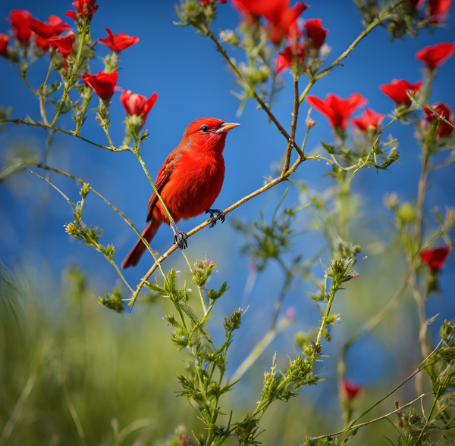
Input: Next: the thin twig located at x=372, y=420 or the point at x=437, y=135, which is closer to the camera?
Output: The thin twig located at x=372, y=420
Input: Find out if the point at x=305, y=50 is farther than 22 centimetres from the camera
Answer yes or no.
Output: Yes
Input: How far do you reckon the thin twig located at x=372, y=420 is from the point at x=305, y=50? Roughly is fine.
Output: Approximately 33 centimetres
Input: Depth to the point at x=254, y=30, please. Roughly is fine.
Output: Approximately 50 centimetres
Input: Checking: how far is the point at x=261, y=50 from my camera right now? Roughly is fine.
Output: Approximately 51 centimetres
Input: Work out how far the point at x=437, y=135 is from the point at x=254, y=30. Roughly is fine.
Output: Approximately 33 centimetres
